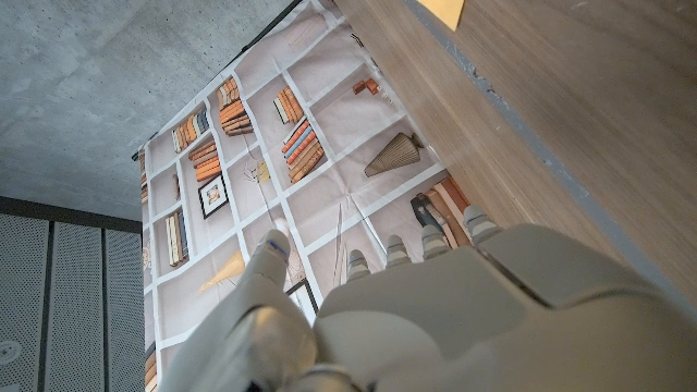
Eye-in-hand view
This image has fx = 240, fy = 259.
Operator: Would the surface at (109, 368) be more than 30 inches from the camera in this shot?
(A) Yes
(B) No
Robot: A
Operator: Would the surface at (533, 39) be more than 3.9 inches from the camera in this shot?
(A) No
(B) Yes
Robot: B
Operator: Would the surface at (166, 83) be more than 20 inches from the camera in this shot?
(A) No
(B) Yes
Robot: B
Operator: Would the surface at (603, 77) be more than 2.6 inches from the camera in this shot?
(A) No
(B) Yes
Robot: B
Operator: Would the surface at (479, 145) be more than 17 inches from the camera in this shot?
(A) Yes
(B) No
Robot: B
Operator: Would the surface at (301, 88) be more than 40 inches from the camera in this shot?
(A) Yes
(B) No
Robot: B
